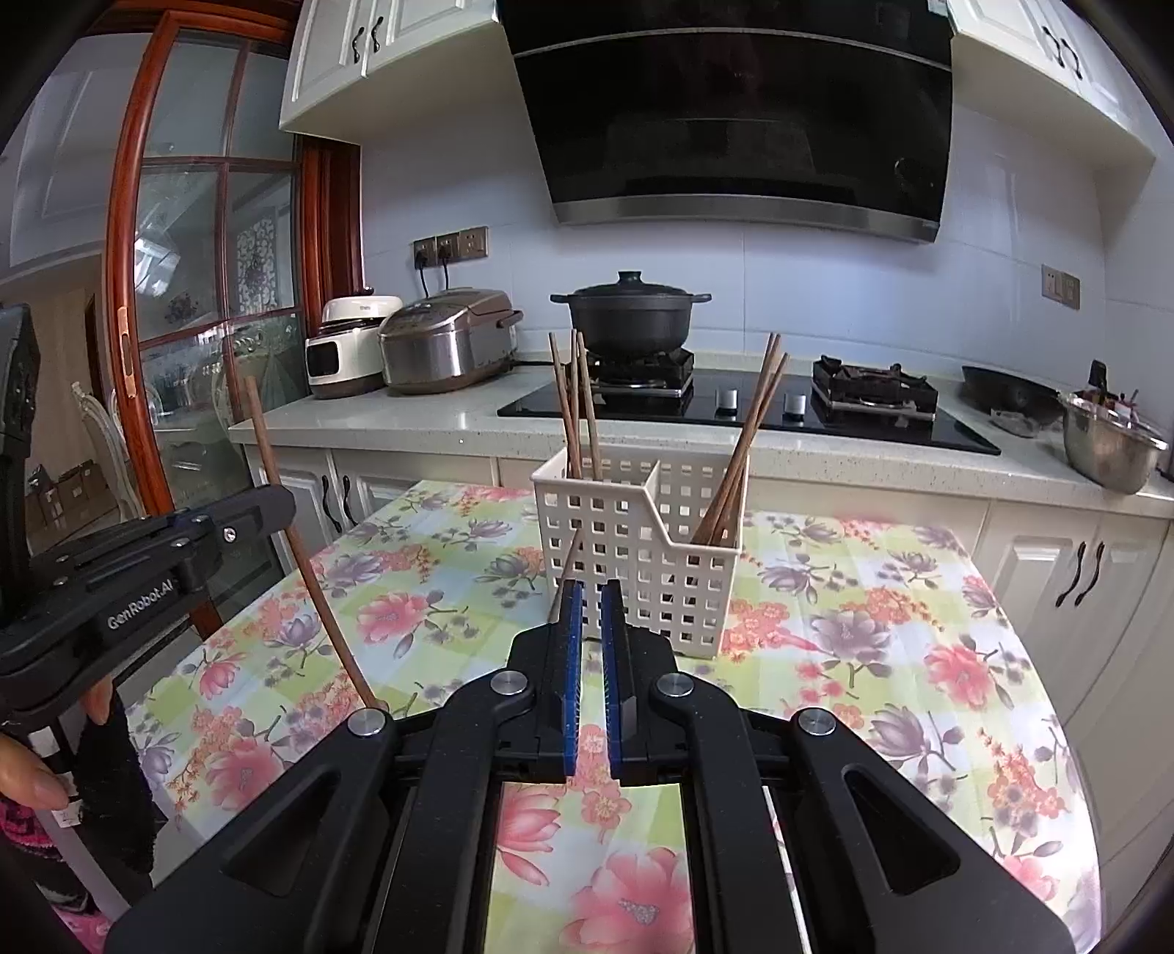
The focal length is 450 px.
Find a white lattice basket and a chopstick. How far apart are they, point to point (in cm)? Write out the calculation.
White lattice basket: pixel (637, 518), depth ~ 30.3 cm
Chopstick: pixel (588, 402), depth ~ 37.9 cm
Gap across the image ~ 9.8 cm
Depth gap = 37.9 - 30.3 = 7.6 cm
Straight-line distance = sqrt(gap across the image**2 + depth gap**2) = sqrt(9.8**2 + 7.6**2) = 12.4 cm
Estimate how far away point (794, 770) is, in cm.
6.1
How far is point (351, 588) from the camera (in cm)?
44.1
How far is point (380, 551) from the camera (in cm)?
51.4
